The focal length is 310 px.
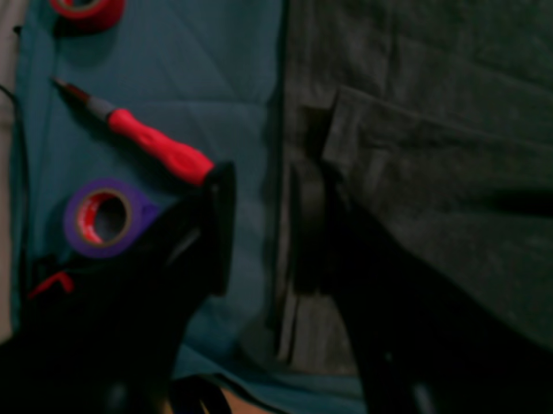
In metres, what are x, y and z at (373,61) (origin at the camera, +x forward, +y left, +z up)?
(0.201, -0.062, 0.093)

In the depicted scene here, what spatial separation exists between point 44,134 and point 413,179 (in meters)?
0.25

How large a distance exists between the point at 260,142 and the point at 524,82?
16.1 centimetres

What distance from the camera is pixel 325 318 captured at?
0.18m

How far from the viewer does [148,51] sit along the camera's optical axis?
22.4cm

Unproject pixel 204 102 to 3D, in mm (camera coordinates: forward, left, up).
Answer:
(213, 49, 71)

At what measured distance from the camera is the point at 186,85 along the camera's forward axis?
21.7 cm

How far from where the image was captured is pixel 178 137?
8.29 inches

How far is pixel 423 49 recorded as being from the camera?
198 mm

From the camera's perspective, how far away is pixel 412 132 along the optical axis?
18.9 centimetres

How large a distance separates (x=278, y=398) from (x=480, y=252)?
14.3cm

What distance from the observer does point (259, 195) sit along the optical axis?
0.20 meters

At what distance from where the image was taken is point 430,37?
19.9 centimetres

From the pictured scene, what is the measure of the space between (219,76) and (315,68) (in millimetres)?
65

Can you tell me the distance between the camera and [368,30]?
0.673 ft

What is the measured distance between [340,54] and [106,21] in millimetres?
167

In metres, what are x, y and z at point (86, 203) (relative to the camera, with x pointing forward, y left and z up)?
(0.195, 0.119, 0.002)

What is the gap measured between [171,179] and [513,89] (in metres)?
0.21
